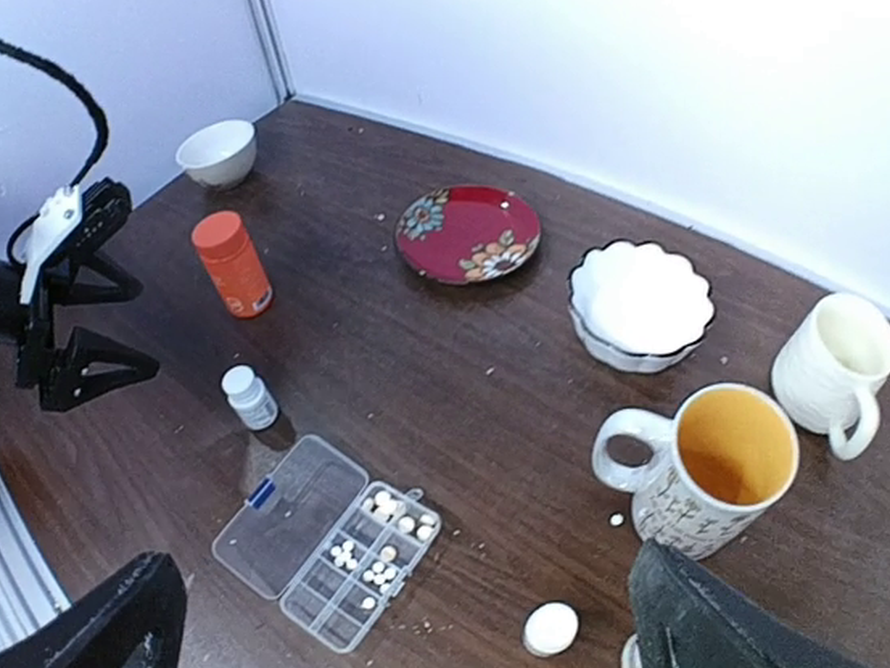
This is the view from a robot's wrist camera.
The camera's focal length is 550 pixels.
Which has the narrower real-world width, the small white bottle or the red dish located at column 464, row 235?
The small white bottle.
Is the red dish located at column 464, row 235 closer to the camera or farther from it than the mug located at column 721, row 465?
Farther.
answer left or right: which way must the mug move to be horizontally centred in the image?
Left.
In the frame, is the mug to the right or to the left of the small white bottle?
Right.
